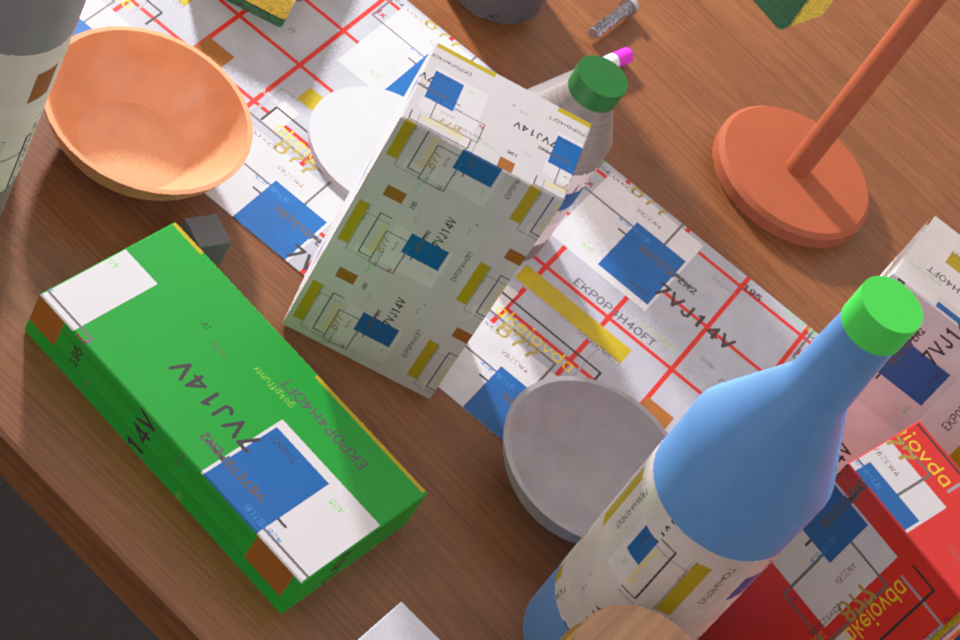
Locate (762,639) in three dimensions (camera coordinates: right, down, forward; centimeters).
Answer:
(14.4, 16.3, 118.3)

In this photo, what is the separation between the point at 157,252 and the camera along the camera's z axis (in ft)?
3.912

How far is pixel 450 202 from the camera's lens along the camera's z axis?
1144 mm

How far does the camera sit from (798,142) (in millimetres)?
1483

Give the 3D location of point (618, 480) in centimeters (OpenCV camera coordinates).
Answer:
(7.5, 8.7, 126.1)

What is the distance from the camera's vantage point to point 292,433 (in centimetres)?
115.8

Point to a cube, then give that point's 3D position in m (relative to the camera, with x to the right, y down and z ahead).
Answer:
[208,236], at (-0.144, -0.044, 1.229)

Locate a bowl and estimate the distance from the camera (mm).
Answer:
[575, 449], 1264 mm

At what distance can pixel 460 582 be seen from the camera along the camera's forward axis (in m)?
1.186

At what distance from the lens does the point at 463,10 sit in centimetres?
145.0

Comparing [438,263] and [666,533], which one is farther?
[438,263]

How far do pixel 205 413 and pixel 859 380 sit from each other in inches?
13.13

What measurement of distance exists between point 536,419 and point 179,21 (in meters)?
0.319

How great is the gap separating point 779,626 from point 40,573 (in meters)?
1.091

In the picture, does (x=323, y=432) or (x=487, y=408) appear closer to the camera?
(x=323, y=432)

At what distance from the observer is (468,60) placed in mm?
1157

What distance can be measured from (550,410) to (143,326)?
9.13 inches

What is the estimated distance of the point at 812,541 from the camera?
1135 millimetres

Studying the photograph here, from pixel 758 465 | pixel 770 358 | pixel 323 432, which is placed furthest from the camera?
pixel 770 358
